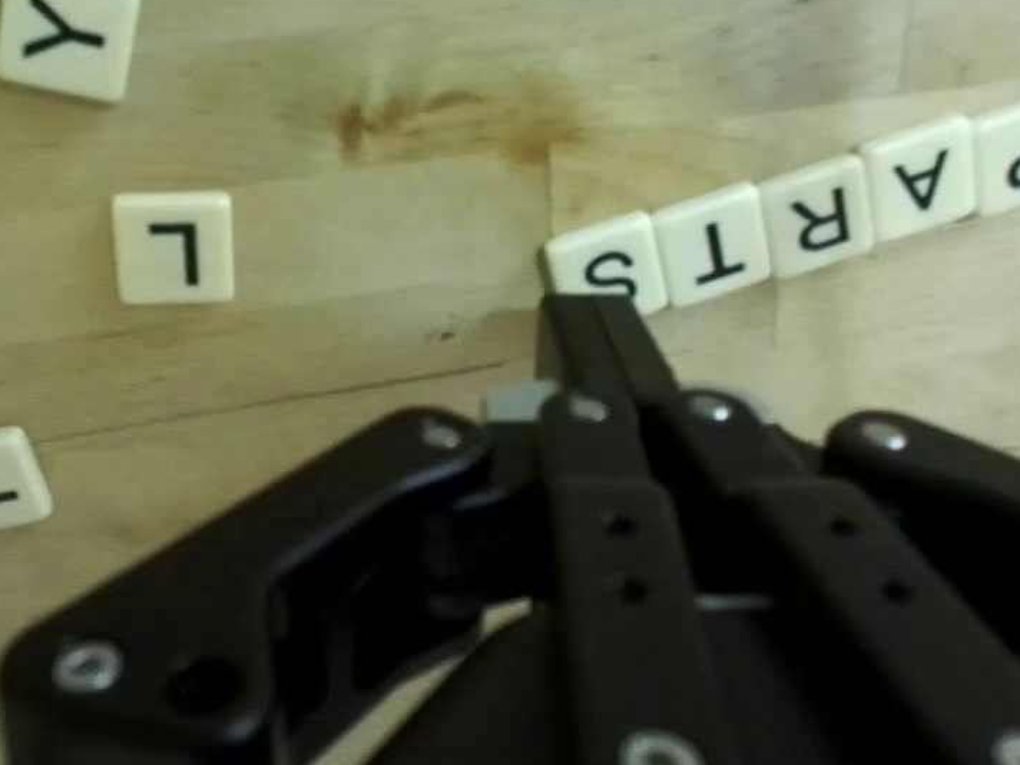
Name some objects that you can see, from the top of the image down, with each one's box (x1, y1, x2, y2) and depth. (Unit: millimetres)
white letter tile: [860, 116, 976, 245]; 182 mm
white letter tile: [758, 155, 874, 278]; 182 mm
white letter tile: [653, 183, 772, 307]; 182 mm
white letter tile: [113, 192, 235, 305]; 170 mm

